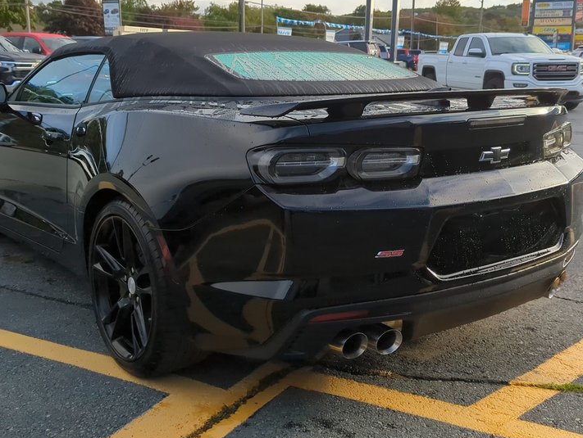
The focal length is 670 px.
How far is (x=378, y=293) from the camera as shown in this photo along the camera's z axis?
2348mm

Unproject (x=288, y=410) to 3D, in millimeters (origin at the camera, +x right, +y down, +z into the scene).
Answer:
(-14, 750, 2638)

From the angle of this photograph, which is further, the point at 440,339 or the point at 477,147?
the point at 440,339

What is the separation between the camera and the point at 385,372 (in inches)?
116

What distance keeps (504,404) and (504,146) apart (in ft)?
3.35

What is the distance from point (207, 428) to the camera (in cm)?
250

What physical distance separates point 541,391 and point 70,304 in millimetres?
2460

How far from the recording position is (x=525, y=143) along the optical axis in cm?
273

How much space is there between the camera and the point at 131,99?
307cm

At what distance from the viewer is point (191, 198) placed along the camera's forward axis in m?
2.44

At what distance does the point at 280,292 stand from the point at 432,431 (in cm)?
79

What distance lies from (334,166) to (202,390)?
3.75 ft

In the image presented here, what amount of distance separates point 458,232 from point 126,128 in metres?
1.44

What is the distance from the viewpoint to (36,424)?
2.52 m

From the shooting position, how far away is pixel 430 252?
7.91ft

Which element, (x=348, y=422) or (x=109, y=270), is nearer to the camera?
(x=348, y=422)

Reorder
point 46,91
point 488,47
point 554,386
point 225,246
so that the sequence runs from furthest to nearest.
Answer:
point 488,47
point 46,91
point 554,386
point 225,246

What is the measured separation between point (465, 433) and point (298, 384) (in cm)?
71

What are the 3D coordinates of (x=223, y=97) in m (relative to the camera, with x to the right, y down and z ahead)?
(-0.30, -0.54, 2.91)

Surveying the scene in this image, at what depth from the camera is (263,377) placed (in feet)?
9.52

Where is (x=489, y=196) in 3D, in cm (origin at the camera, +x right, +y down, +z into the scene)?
(74, -9, 251)

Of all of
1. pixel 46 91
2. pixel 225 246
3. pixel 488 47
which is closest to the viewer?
pixel 225 246
